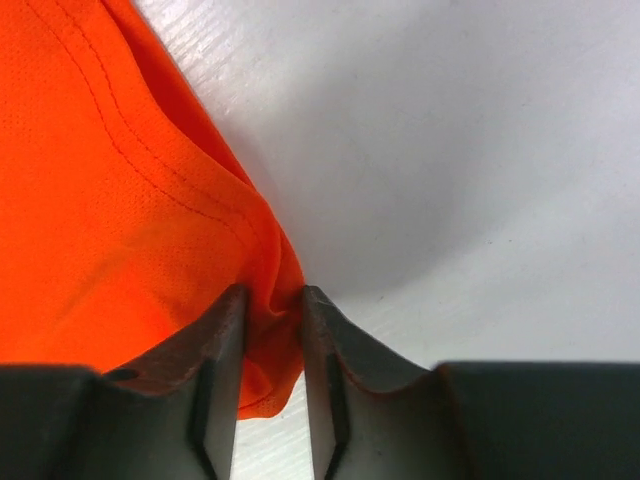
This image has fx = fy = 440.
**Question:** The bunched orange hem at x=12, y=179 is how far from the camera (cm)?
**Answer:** 12 cm from the camera.

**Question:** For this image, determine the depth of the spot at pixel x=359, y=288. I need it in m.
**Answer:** Depth: 0.15 m.

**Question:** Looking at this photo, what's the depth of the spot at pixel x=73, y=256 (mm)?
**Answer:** About 128 mm from the camera.

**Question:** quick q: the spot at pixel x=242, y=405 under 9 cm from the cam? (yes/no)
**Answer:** no

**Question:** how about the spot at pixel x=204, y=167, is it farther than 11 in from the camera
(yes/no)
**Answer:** no

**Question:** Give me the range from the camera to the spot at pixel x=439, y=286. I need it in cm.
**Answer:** 15 cm, roughly.

